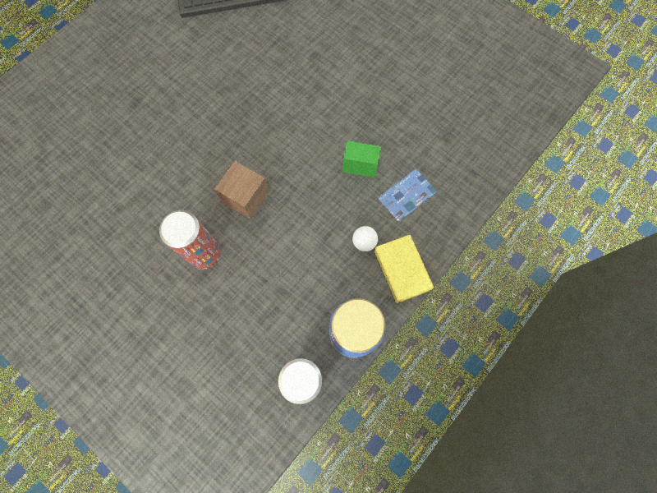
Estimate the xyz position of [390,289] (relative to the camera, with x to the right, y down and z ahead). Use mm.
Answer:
(97, 67, 706)

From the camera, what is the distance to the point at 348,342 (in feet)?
1.902

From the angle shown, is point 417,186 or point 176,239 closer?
point 176,239

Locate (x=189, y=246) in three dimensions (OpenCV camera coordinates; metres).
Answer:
(-0.186, 0.001, 0.603)

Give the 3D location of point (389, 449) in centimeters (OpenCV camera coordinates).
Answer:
(18.5, 61.2, 136.4)

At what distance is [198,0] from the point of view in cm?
84.4

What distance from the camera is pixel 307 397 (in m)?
0.540

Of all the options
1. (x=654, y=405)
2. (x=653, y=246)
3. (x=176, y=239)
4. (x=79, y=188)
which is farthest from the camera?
(x=653, y=246)

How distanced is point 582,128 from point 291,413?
1.568 metres

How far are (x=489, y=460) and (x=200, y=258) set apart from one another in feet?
2.518

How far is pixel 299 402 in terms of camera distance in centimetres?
54.0

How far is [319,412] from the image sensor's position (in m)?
0.661

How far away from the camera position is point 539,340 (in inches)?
49.01

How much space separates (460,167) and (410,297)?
250 millimetres

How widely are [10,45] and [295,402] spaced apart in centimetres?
196.8

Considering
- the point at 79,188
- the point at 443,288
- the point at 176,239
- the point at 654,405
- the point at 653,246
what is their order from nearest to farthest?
the point at 176,239 → the point at 654,405 → the point at 79,188 → the point at 653,246 → the point at 443,288

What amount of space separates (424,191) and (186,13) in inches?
21.85

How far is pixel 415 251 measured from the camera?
70.0 centimetres

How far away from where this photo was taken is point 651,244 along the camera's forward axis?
1055 mm

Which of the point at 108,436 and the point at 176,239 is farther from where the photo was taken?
the point at 108,436

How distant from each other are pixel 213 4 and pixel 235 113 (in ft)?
0.753

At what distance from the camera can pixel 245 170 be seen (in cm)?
70.6

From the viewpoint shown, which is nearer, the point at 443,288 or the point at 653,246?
the point at 653,246
